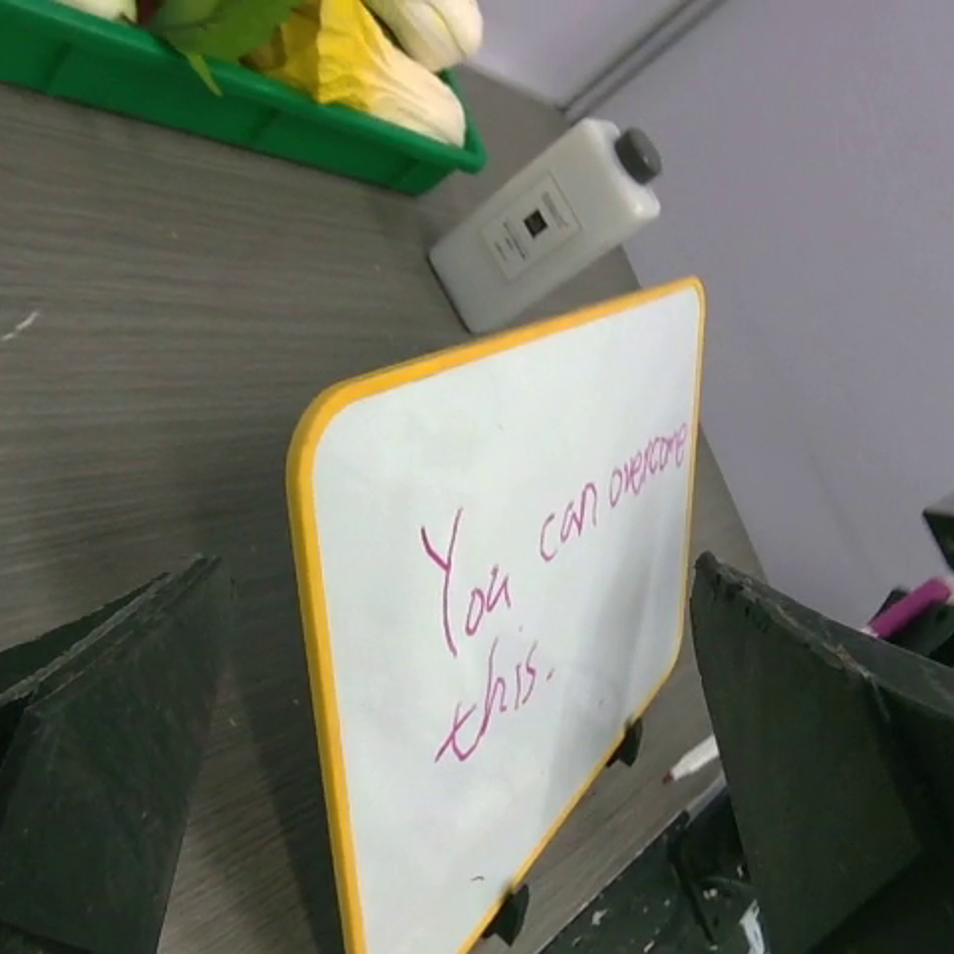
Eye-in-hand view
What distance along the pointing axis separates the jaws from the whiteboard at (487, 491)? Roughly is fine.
11 centimeters

